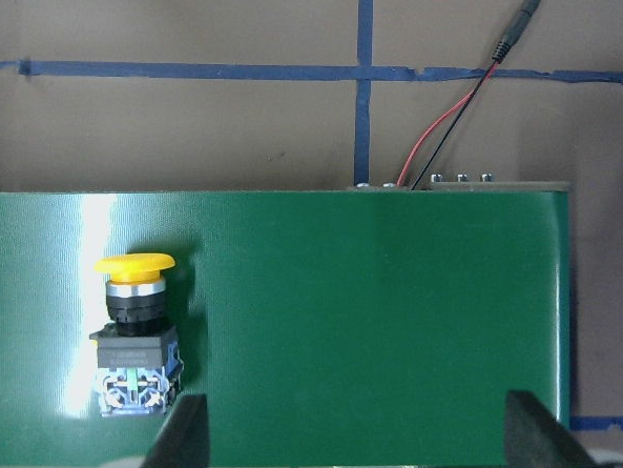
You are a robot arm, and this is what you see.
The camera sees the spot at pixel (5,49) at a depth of 340 millimetres.
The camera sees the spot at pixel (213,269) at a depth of 271 millimetres.
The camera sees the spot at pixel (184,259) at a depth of 270 millimetres.
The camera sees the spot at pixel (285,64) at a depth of 338 millimetres.
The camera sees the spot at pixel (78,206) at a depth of 270 millimetres.
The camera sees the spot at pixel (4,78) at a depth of 340 millimetres.
